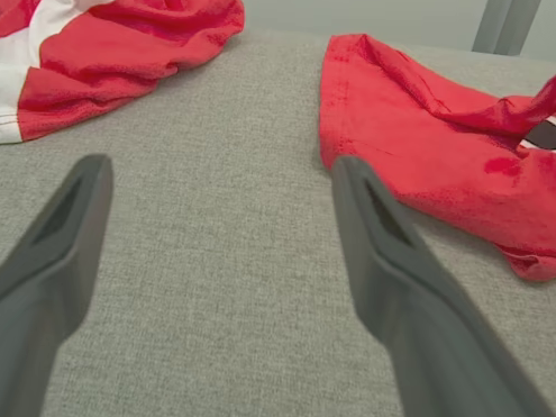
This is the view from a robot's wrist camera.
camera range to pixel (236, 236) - 25.8cm.
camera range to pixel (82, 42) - 32.9cm.
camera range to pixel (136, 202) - 26.5cm.
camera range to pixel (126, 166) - 28.3cm.
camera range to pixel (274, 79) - 37.4cm.
